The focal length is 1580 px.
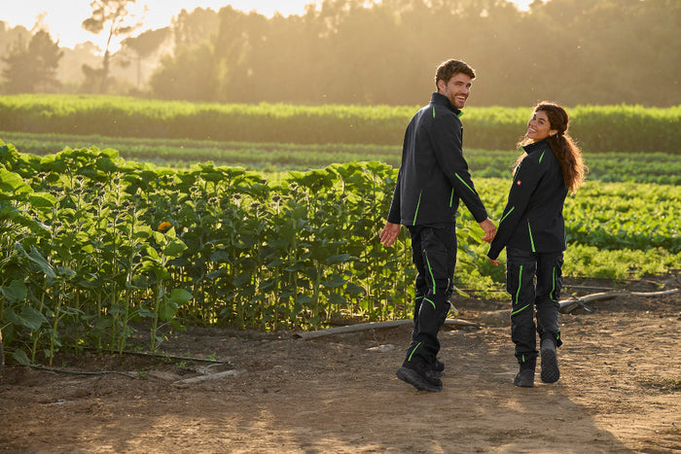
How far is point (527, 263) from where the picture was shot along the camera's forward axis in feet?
30.5

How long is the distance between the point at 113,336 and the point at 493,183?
24.5 m

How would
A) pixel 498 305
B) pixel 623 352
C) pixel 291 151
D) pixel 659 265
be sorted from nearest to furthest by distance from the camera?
1. pixel 623 352
2. pixel 498 305
3. pixel 659 265
4. pixel 291 151

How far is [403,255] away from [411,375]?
5.18m

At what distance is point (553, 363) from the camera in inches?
364

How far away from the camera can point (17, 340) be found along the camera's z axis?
10.4m

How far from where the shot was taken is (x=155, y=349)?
35.0ft

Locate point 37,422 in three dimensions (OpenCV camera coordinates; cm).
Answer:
(-144, 93, 752)

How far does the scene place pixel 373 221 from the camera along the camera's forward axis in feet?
41.2

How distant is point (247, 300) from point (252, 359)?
190 cm

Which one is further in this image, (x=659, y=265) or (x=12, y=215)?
(x=659, y=265)

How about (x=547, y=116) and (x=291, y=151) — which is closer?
(x=547, y=116)

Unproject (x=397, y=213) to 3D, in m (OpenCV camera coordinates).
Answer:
(0.34, -0.08, 9.56)

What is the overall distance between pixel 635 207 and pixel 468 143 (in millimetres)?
43577

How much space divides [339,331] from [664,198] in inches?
855

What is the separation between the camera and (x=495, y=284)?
57.0 feet

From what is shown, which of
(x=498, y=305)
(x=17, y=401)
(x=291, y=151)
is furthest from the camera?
(x=291, y=151)

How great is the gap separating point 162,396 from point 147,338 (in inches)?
119

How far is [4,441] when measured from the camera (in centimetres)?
697

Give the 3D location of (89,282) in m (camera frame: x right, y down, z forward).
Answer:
(-1.61, 0.35, 10.10)

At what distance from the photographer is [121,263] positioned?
10195mm

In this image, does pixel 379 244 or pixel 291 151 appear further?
pixel 291 151

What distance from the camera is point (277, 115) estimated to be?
78000 millimetres
